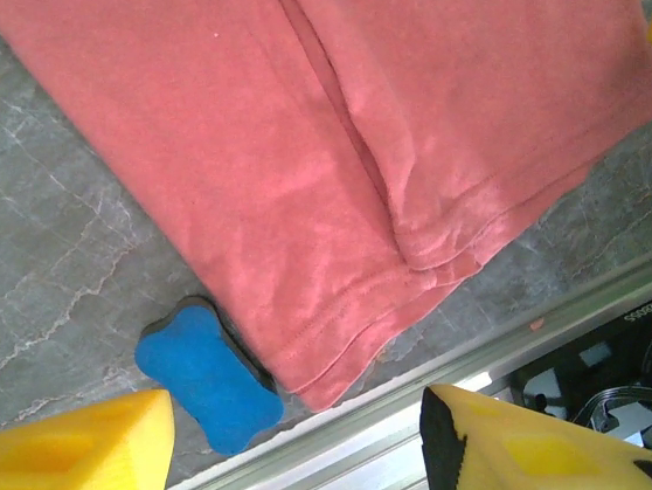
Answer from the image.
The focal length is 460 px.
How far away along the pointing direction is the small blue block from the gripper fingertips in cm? 8.2 cm
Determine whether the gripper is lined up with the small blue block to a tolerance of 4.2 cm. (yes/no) no
